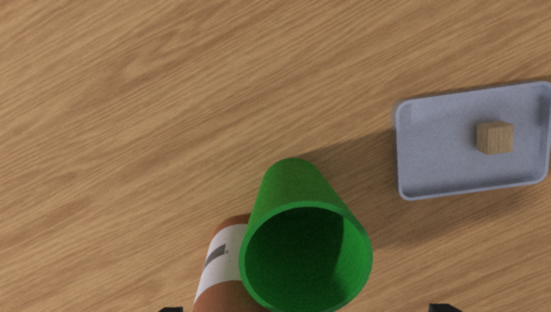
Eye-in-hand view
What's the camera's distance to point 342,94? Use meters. 0.259
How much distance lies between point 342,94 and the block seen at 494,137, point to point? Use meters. 0.107
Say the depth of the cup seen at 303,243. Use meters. 0.248
